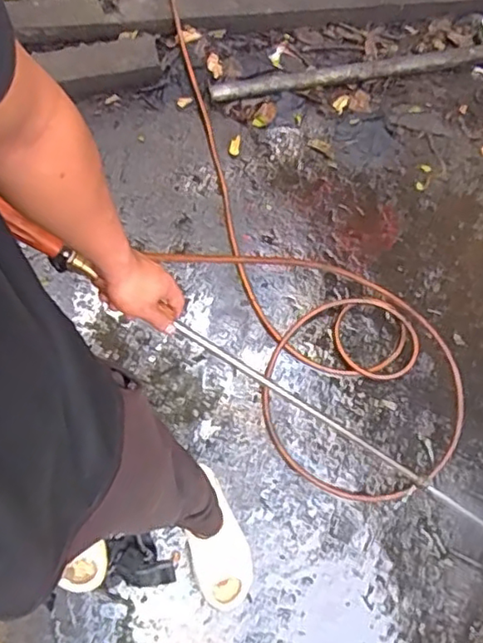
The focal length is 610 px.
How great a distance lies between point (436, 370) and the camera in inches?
57.47

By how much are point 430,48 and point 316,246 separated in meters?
0.729

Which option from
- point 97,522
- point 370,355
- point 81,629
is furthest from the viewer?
point 370,355

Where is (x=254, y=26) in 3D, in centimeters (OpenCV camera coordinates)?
(3.7, -82.2, 166.8)

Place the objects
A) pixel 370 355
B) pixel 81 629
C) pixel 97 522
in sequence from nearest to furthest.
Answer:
pixel 97 522
pixel 81 629
pixel 370 355

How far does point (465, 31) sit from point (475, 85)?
0.178 metres

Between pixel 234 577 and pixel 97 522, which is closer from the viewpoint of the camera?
pixel 97 522

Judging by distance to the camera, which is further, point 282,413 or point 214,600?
point 282,413

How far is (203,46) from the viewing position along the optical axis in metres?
1.637

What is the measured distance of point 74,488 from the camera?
1.742 ft

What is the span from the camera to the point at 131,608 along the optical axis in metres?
1.246

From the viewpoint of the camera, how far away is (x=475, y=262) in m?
1.552

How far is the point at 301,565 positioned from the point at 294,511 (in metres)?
0.107

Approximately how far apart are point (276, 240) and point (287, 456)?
0.519 meters

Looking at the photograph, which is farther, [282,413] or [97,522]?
[282,413]

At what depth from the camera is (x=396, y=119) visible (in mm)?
1660

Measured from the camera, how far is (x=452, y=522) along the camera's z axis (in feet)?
4.473

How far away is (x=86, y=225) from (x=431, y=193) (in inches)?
50.28

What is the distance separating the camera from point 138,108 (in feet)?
5.221

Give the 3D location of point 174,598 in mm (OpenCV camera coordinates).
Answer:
(-137, 559, 1246)

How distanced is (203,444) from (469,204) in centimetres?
92.7

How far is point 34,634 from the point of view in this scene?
3.990ft

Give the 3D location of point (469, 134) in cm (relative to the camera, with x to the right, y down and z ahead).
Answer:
(61.5, -50.9, 166.6)
